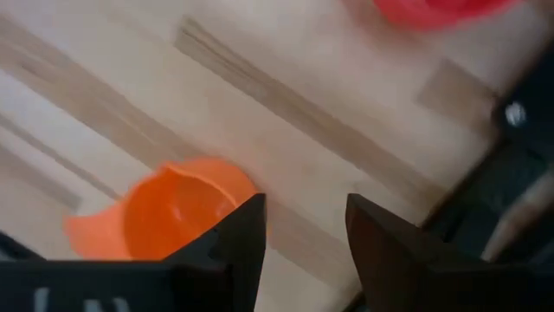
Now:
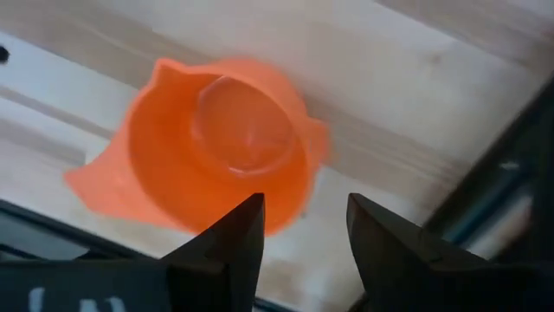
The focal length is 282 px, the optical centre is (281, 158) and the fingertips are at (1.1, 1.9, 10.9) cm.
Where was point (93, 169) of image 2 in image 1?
[91, 220]
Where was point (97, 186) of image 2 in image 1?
[88, 234]
